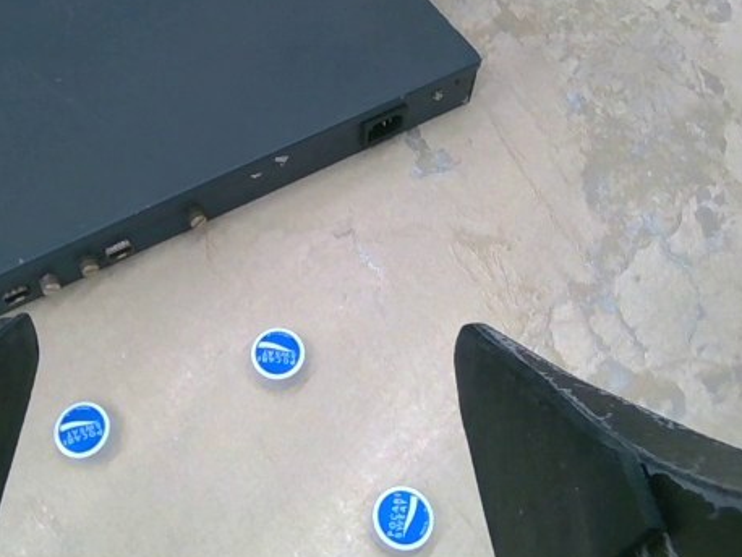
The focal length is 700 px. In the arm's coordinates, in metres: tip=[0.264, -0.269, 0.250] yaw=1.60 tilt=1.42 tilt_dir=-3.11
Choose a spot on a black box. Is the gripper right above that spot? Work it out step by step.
Black box: pixel (42, 94)
Where the gripper would land: (292, 527)
Offset right in the picture ≈ -0.152 m
Offset up in the picture ≈ 0.247 m
Picture right, in the arm's axes = (cos(yaw), sin(yaw)) = (cos(1.60), sin(1.60)) = (-0.029, 1.000)
Picture up, in the arm's axes = (-sin(yaw), cos(yaw)) = (-1.000, -0.029)
Move = offset right · picture right + offset up · picture up = -0.152 · (-0.029, 1.000) + 0.247 · (-1.000, -0.029) = (-0.243, -0.159) m
Goal = tip + move = (0.264, -0.269) + (-0.243, -0.159) = (0.021, -0.428) m
Length of the move = √((-0.243)² + (-0.159)²) = 0.290 m
Lined up (within 0.02 m)? 0.290 ≥ 0.02, so no
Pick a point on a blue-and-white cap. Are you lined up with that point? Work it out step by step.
Blue-and-white cap: pixel (276, 352)
Where the gripper would land: (292, 527)
Offset right in the picture ≈ -0.007 m
Offset up in the picture ≈ 0.085 m
Picture right, in the arm's axes = (cos(yaw), sin(yaw)) = (cos(1.60), sin(1.60)) = (-0.029, 1.000)
Picture up, in the arm's axes = (-sin(yaw), cos(yaw)) = (-1.000, -0.029)
Move = offset right · picture right + offset up · picture up = -0.007 · (-0.029, 1.000) + 0.085 · (-1.000, -0.029) = (-0.085, -0.009) m
Goal = tip + move = (0.264, -0.269) + (-0.085, -0.009) = (0.179, -0.278) m
Length of the move = √((-0.085)² + (-0.009)²) = 0.085 m
Lined up (within 0.02 m)? 0.085 ≥ 0.02, so no
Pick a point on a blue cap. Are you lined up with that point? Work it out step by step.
Blue cap: pixel (85, 425)
Where the gripper would land: (292, 527)
Offset right in the picture ≈ -0.107 m
Offset up in the picture ≈ 0.048 m
Picture right, in the arm's axes = (cos(yaw), sin(yaw)) = (cos(1.60), sin(1.60)) = (-0.029, 1.000)
Picture up, in the arm's axes = (-sin(yaw), cos(yaw)) = (-1.000, -0.029)
Move = offset right · picture right + offset up · picture up = -0.107 · (-0.029, 1.000) + 0.048 · (-1.000, -0.029) = (-0.045, -0.108) m
Goal = tip + move = (0.264, -0.269) + (-0.045, -0.108) = (0.219, -0.377) m
Length of the move = √((-0.045)² + (-0.108)²) = 0.117 m
Lined up (within 0.02 m)? 0.117 ≥ 0.02, so no
